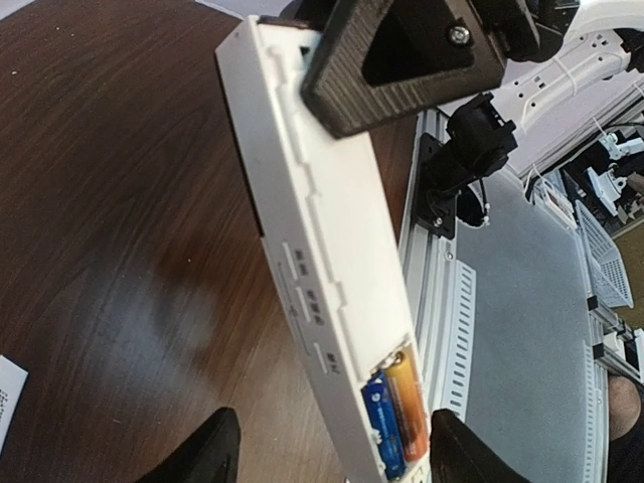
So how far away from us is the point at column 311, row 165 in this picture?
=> About 7.0 cm
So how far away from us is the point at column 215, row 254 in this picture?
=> About 29.0 cm
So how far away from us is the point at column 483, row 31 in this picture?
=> About 9.3 cm
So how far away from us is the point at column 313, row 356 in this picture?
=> About 8.8 cm
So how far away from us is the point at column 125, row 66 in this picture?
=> About 33.1 cm
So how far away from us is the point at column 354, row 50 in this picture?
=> About 7.0 cm
